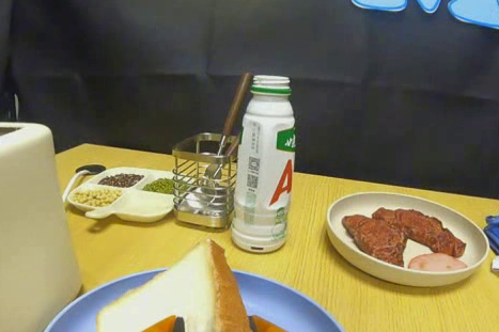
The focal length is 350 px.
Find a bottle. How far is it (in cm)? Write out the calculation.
Location: (267, 164)
Endpoints: (238, 161), (293, 167)
Span in the image = √((293 - 238)² + (167 - 161)²) = 55 px
Real span ≈ 5.5 cm
Distance from the camera = focal length × real span / span in the image = 350 × 5.5 / 55 = 35.0 cm
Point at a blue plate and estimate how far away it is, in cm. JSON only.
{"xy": [303, 314], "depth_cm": 23.7}
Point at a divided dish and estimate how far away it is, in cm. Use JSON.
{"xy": [123, 194], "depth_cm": 45.6}
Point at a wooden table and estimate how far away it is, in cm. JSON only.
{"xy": [433, 330], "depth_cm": 22.7}
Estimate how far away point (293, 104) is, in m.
0.634
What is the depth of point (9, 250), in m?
0.176
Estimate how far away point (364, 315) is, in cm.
26.0
